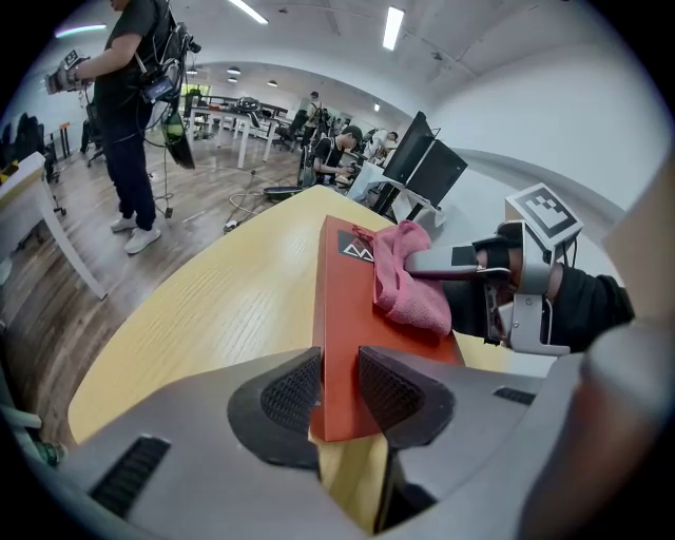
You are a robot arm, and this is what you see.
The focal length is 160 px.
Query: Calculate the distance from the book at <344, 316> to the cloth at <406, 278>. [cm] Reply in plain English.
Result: The book at <344, 316> and the cloth at <406, 278> are 8 cm apart.
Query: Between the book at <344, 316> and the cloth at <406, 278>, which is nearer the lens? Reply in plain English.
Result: For the cloth at <406, 278> versus the book at <344, 316>, closer to the camera is the book.
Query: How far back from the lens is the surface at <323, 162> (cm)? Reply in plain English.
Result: The surface at <323, 162> appears at a camera distance of 143 cm.
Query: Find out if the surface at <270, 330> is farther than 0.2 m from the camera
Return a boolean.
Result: false
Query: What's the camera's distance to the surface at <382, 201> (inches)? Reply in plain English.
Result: From where the picture was taken, the surface at <382, 201> is about 59 in away.
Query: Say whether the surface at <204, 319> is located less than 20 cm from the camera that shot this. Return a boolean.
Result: true
